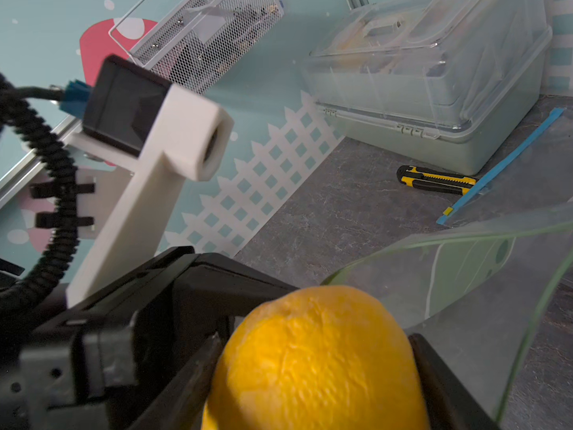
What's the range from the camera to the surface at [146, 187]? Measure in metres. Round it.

Maybe 0.11 m.

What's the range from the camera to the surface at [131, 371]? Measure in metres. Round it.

Maybe 0.09 m.

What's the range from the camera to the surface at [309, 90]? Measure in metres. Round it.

Maybe 0.66 m.

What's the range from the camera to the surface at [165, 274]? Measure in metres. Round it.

Maybe 0.12 m.

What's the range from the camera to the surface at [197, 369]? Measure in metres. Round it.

Maybe 0.08 m.

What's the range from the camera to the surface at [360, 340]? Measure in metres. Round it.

Maybe 0.07 m.

